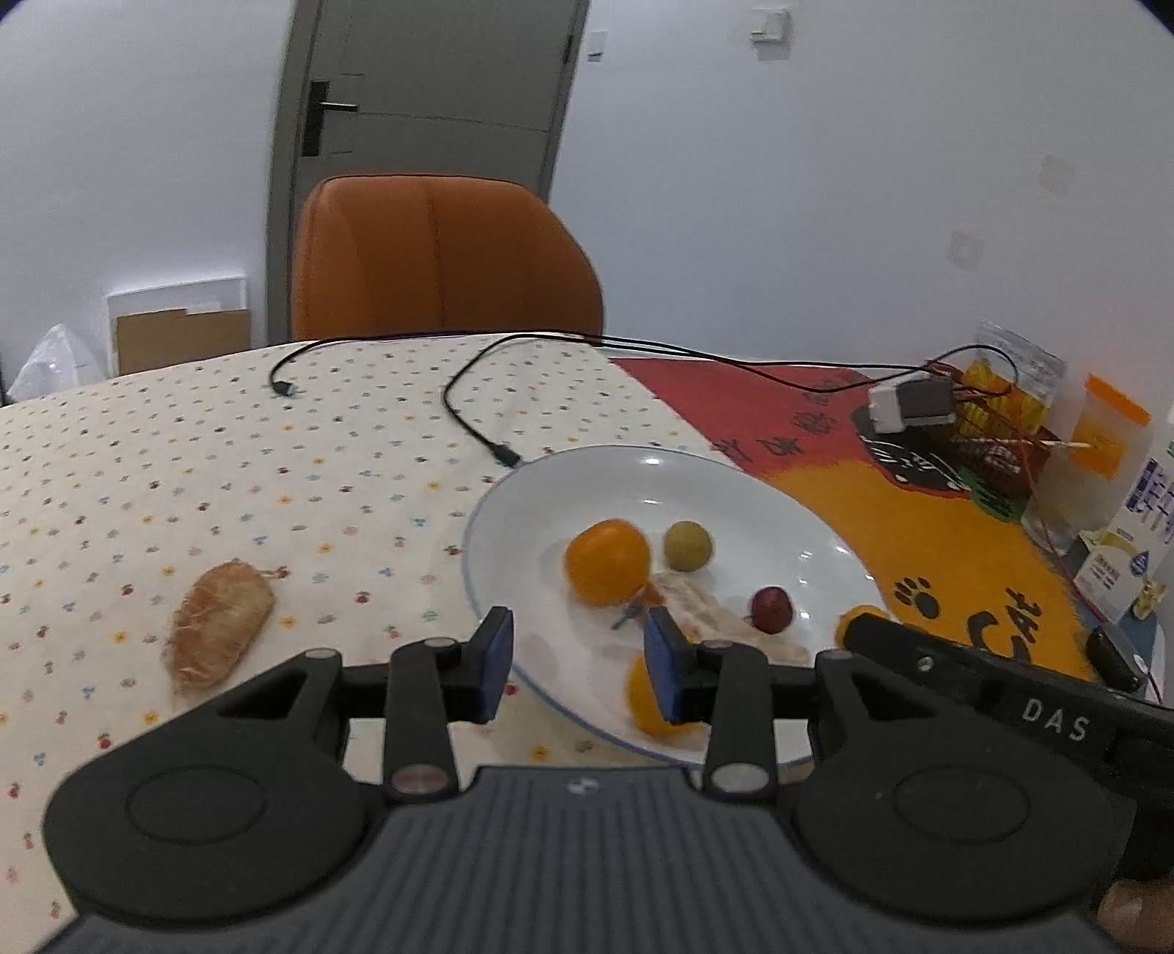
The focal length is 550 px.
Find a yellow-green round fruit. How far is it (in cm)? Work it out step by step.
Location: (687, 541)
Endpoints: (663, 546), (712, 546)
Span in pixels = 712 - 663 = 49 px
Physical span: about 2.6 cm
Depth = focal length * physical span / span in pixels = 550 * 2.6 / 49 = 29.2 cm
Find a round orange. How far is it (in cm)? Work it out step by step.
Location: (609, 558)
Endpoints: (568, 581), (648, 544)
Span in pixels = sqrt((648 - 568)^2 + (581 - 544)^2) = 88 px
Physical span: about 4.0 cm
Depth = focal length * physical span / span in pixels = 550 * 4.0 / 88 = 25.0 cm
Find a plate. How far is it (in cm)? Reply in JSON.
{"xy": [768, 541], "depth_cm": 30.4}
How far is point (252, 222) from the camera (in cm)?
122.4
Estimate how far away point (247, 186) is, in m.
1.153
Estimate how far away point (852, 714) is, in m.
0.071
